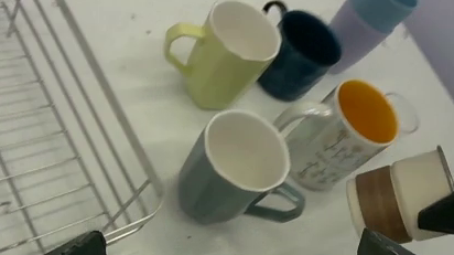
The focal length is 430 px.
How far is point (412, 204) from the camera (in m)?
0.337
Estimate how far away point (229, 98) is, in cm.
49.6
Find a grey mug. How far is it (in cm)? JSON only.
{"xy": [238, 163], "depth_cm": 42.2}
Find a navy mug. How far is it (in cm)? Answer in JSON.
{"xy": [306, 42], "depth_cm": 58.4}
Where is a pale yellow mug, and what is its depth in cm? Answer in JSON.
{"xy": [218, 78], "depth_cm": 46.2}
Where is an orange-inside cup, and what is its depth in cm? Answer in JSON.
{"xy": [368, 112], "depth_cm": 50.6}
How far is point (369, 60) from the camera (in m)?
0.728
